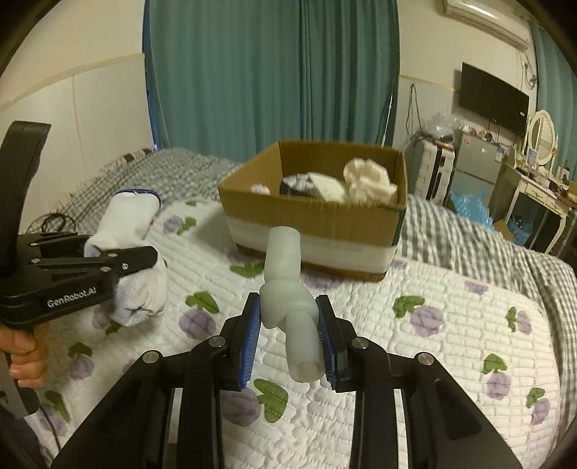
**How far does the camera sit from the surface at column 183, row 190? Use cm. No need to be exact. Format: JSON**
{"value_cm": 47}

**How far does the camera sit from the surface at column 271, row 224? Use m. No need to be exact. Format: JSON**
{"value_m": 0.25}

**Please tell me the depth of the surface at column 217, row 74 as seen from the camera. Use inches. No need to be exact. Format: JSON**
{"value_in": 38}

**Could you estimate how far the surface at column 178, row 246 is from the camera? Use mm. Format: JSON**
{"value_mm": 327}

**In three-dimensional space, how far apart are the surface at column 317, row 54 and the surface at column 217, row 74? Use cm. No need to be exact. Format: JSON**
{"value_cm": 118}

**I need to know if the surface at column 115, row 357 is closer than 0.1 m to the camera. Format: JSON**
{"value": false}

